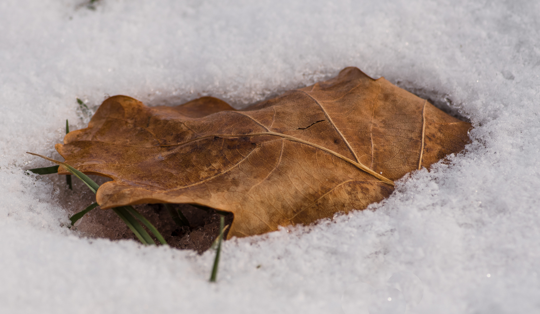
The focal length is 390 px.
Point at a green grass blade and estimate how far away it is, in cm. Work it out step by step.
Pixel: (116, 210)
Edge pixels: (27, 152), (166, 242)
Size in the image = sqrt((166 - 27)^2 + (242 - 152)^2) = 166 px
Real size: about 4.3 cm
Distance = focal length * real size / size in the image = 390 * 4.3 / 166 = 10.1 cm
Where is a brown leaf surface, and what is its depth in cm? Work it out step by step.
Pixel: (266, 152)
Edge pixels: (68, 161), (467, 139)
Size in the image = sqrt((467 - 68)^2 + (161 - 139)^2) = 400 px
Real size: about 11.5 cm
Distance = focal length * real size / size in the image = 390 * 11.5 / 400 = 11.2 cm
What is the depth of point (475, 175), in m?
0.104
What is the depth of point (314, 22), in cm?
15.3
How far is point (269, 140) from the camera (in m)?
0.110
